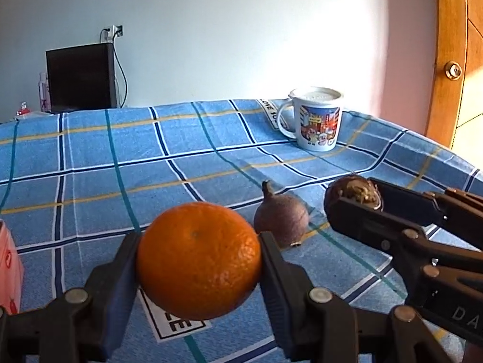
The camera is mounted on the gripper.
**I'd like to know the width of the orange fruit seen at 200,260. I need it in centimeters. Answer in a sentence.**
The real width of the orange fruit seen at 200,260 is roughly 4 cm.

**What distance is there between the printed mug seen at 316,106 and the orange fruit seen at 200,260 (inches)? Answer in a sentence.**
The straight-line distance between the printed mug seen at 316,106 and the orange fruit seen at 200,260 is 16 in.

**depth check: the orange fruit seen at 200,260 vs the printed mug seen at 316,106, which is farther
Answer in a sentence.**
When the orange fruit seen at 200,260 and the printed mug seen at 316,106 are compared by camera distance, the farther is the printed mug.

